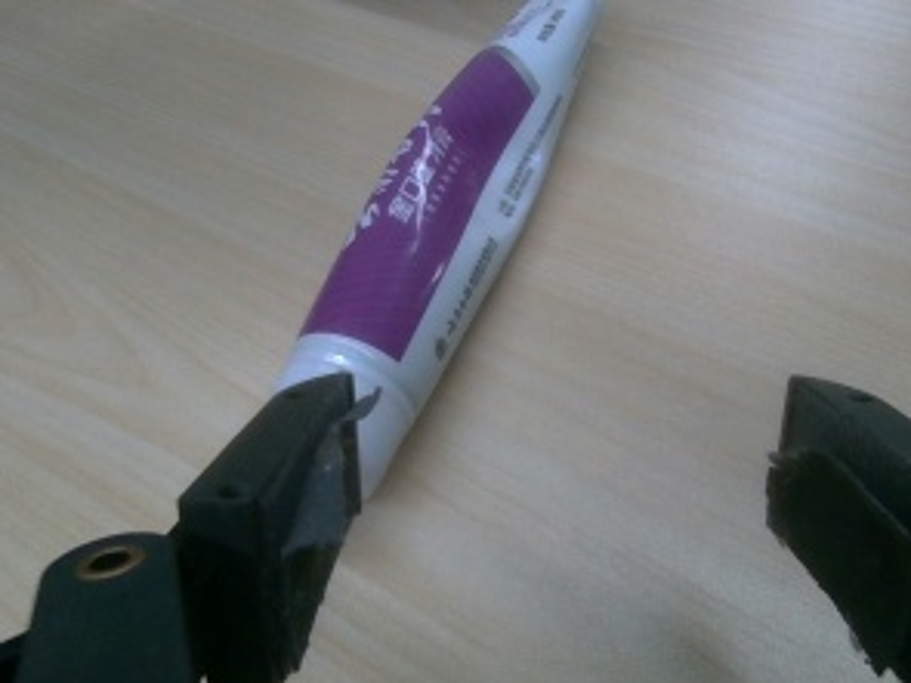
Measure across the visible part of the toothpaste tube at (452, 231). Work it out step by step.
Real size ≈ 3.5 cm
Endpoints: (374, 190), (502, 258)
Size in the image = √((502 - 374)² + (258 - 190)²) = 145 px
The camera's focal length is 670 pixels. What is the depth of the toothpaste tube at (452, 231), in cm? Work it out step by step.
Depth = focal length · real size / size in the image = 670 · 3.5 / 145 = 16.2 cm
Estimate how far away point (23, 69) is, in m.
0.255
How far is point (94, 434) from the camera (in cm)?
16.1
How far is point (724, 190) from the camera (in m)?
0.195
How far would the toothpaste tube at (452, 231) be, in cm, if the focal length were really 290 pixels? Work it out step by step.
Depth = focal length · real size / size in the image = 290 · 3.5 / 145 = 7.0 cm
